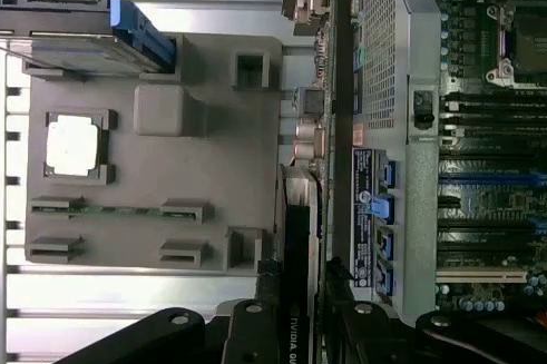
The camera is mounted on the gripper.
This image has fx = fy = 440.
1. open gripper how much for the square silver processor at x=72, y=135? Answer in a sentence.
The real-world width of the square silver processor at x=72, y=135 is close to 44 millimetres.
